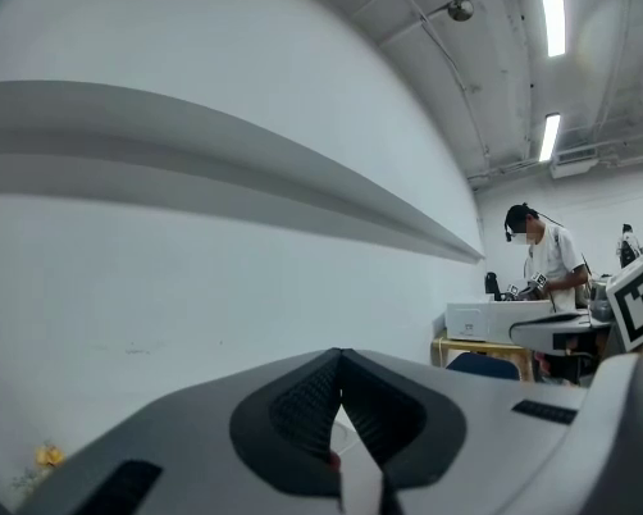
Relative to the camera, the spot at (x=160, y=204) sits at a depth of 334 mm.
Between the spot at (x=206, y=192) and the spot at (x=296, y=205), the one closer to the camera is the spot at (x=206, y=192).
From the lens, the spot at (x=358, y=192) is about 640 mm away.
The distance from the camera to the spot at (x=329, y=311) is 596 mm.
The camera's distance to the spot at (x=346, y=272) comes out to 668 mm.
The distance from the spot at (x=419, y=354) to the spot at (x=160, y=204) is 1320 mm.
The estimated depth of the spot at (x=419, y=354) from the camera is 996 mm.
